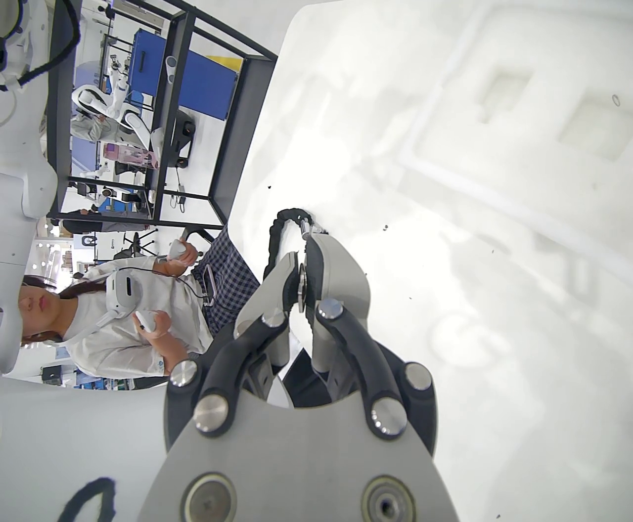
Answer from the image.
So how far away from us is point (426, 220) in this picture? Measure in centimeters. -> Roughly 30.3 centimeters from the viewpoint.
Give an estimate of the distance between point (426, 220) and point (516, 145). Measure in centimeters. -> I get 12.2 centimeters.
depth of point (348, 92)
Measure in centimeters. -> About 39.5 centimeters.
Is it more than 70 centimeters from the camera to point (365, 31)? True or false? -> False
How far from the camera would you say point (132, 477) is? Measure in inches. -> Close to 10.5 inches.
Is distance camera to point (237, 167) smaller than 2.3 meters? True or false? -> True
